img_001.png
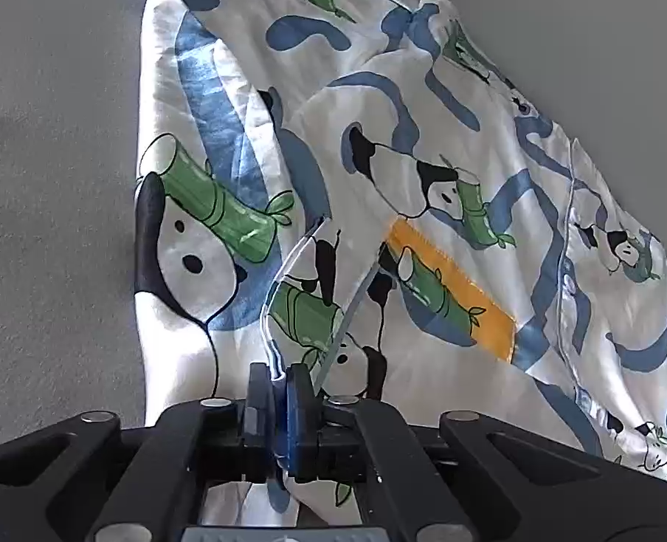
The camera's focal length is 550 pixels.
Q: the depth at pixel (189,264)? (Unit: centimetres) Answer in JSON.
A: {"answer_cm": 19.1}
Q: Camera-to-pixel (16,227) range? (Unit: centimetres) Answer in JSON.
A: {"answer_cm": 15.6}
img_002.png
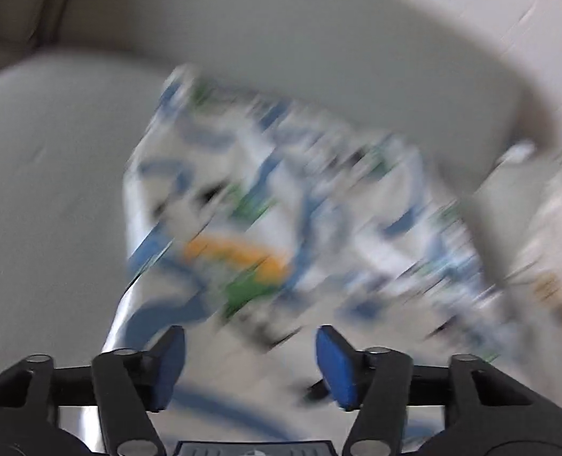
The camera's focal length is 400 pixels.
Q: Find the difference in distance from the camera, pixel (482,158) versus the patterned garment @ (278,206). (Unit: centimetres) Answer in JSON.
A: {"answer_cm": 22.0}
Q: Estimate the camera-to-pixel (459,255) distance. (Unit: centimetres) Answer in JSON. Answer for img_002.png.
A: {"answer_cm": 47.7}
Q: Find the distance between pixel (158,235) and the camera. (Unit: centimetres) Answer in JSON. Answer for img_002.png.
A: {"answer_cm": 34.5}
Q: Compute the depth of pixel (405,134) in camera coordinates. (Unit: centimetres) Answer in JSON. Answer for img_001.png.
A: {"answer_cm": 34.1}
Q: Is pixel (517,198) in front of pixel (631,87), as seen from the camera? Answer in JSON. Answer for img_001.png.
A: {"answer": true}
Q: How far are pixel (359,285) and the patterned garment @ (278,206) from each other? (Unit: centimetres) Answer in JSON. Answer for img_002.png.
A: {"answer_cm": 12.4}
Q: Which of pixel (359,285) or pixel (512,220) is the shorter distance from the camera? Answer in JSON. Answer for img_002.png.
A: {"answer": "pixel (359,285)"}
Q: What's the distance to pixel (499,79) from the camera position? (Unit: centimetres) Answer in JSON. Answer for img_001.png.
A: {"answer_cm": 50.4}
